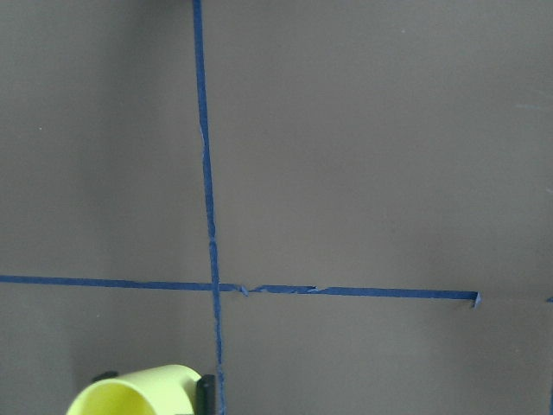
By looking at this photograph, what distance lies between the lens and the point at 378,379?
0.48m

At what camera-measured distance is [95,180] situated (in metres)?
0.50

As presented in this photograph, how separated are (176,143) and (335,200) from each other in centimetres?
20.0

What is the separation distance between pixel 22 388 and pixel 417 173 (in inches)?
24.11

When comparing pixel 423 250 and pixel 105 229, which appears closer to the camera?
pixel 423 250

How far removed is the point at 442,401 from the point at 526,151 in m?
0.30

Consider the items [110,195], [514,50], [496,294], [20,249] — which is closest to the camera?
[514,50]

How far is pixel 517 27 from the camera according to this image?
0.40 meters

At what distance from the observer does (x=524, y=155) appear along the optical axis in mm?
418

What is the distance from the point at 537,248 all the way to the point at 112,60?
1.722ft

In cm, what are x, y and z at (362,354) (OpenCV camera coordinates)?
(10.2, 17.7, 47.9)

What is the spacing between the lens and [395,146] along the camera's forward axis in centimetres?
43.7

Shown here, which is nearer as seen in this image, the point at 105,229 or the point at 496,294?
the point at 496,294

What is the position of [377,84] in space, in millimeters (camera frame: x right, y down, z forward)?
(107, -131, 431)

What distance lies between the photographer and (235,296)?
0.49 metres

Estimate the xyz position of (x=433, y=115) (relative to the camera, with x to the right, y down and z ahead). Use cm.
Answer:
(16.6, -9.7, 42.6)

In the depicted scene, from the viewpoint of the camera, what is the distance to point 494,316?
1.468ft

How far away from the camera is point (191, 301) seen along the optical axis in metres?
0.51

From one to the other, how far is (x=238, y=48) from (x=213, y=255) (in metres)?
0.24

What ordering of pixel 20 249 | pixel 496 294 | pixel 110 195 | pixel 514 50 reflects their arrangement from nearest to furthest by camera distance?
pixel 514 50 → pixel 496 294 → pixel 110 195 → pixel 20 249

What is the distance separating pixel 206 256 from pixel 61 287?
21.0cm

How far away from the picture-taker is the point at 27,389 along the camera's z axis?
0.57 metres

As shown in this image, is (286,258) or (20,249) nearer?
(286,258)
